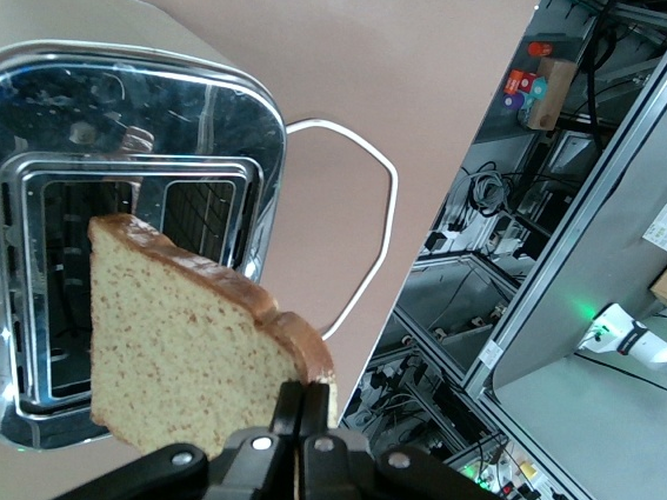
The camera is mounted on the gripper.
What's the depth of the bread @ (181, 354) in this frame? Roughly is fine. Close to 194 millimetres.
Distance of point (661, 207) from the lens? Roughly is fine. Close to 1307 millimetres.
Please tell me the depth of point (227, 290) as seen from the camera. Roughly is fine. Close to 173 millimetres.
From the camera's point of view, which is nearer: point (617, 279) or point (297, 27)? Point (297, 27) is in front.
